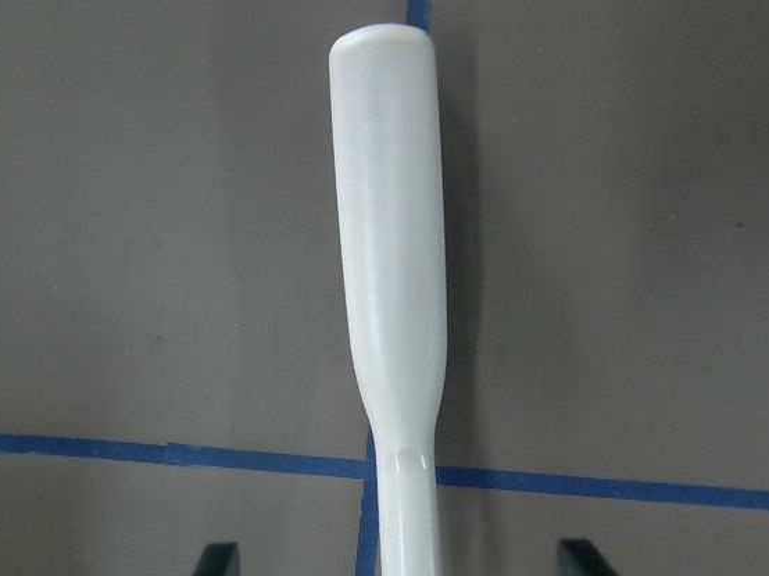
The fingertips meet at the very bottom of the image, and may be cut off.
forward fingertip travel left to the brush handle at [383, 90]: 3.2 inches
